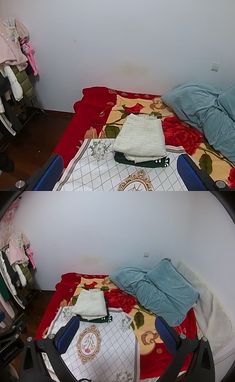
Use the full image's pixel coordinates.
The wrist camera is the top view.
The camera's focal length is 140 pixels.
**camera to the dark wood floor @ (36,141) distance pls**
Maybe 1.458 m.

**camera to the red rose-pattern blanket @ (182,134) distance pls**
Maybe 1.004 m.

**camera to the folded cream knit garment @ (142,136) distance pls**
Maybe 0.767 m.

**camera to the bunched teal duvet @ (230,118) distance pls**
Maybe 0.828 m.

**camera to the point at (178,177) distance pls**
Maybe 0.692 m.

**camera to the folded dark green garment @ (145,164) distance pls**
Maybe 0.778 m.

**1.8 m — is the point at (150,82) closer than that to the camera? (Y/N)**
Y

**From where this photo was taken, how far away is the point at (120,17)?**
That's 1.118 m.

